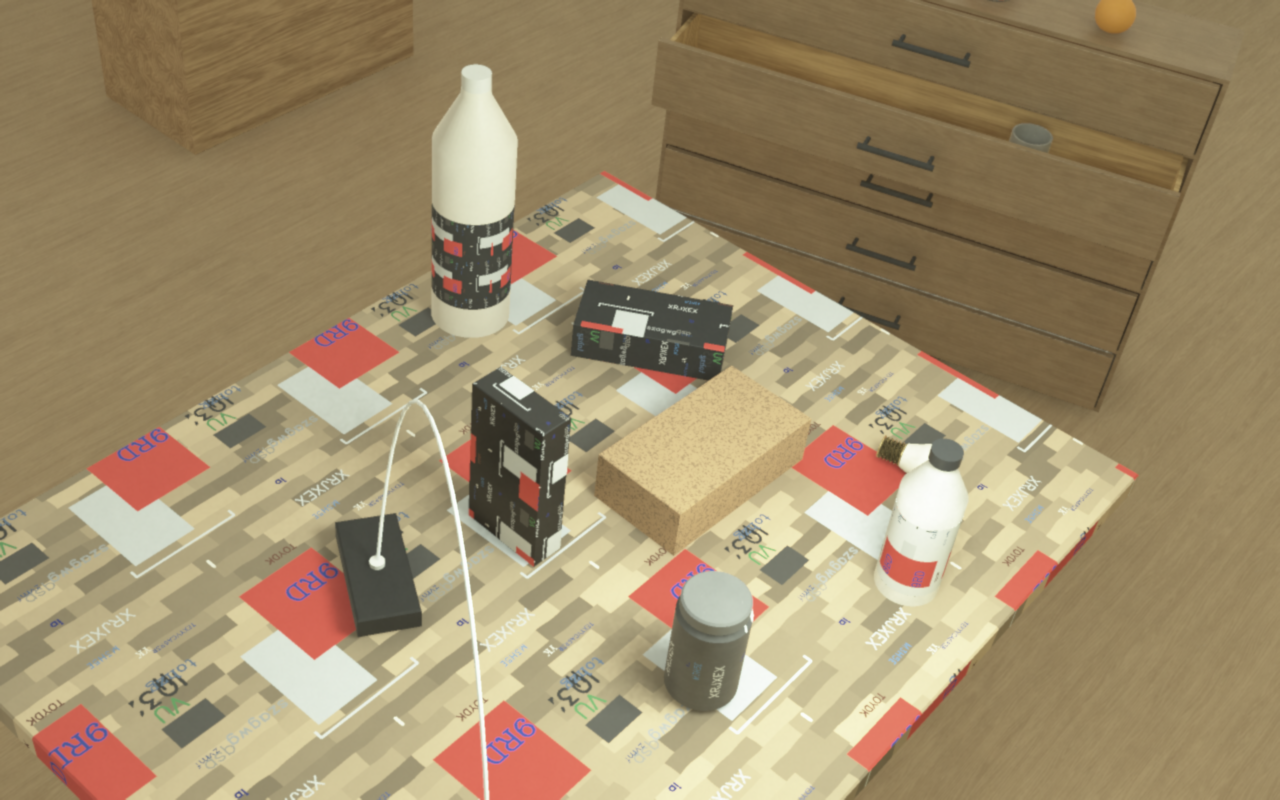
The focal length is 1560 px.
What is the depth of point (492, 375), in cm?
143.0
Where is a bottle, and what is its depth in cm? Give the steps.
Location: (472, 211)
Edge pixels: (432, 201), (514, 201)
Apparent size = 514 - 432 = 82 px
Actual size ≈ 8.6 cm
Distance from the camera = focal length * actual size / apparent size = 1560 * 8.6 / 82 = 163.6 cm
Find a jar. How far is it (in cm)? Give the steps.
Location: (708, 640)
Edge pixels: (671, 634), (746, 647)
Apparent size = sqrt((746 - 671)^2 + (647 - 634)^2) = 76 px
Actual size ≈ 6.5 cm
Distance from the camera = focal length * actual size / apparent size = 1560 * 6.5 / 76 = 133.4 cm
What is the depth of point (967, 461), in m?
1.664
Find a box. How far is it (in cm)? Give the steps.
Location: (651, 330)
Edge pixels: (576, 317), (726, 343)
Apparent size = sqrt((726 - 576)^2 + (343 - 317)^2) = 152 px
Actual size ≈ 16.6 cm
Distance from the camera = focal length * actual size / apparent size = 1560 * 16.6 / 152 = 170.4 cm
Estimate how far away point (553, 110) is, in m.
3.413
